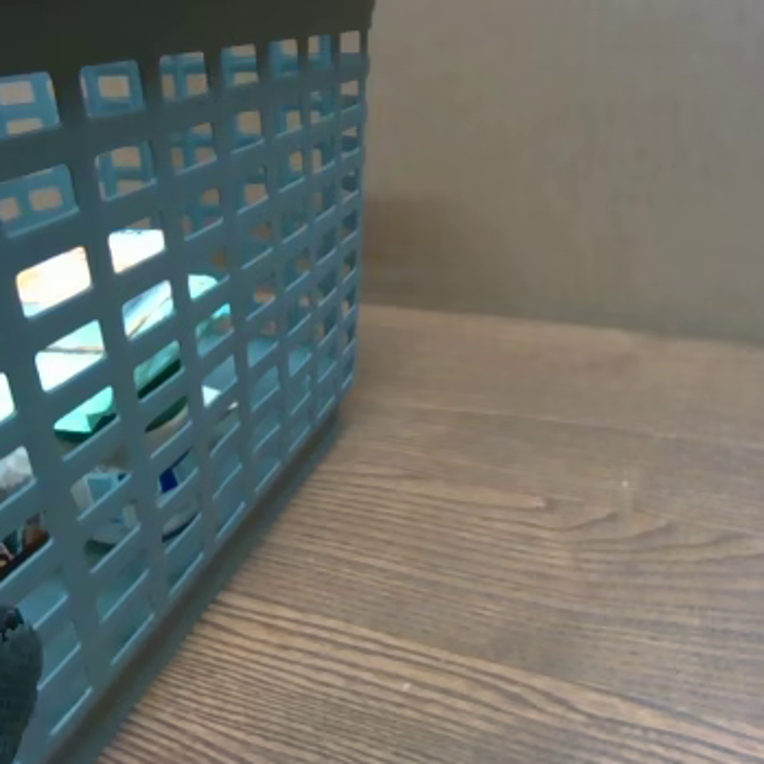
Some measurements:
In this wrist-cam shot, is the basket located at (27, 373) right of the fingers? Nope.
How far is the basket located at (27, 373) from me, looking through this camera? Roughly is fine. 20 cm.
